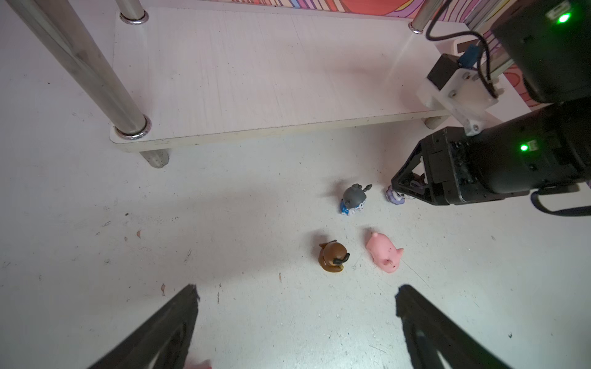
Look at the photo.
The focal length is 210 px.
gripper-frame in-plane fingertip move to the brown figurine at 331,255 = 0.04 m to the right, 0.08 m down
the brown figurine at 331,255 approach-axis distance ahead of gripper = 0.10 m
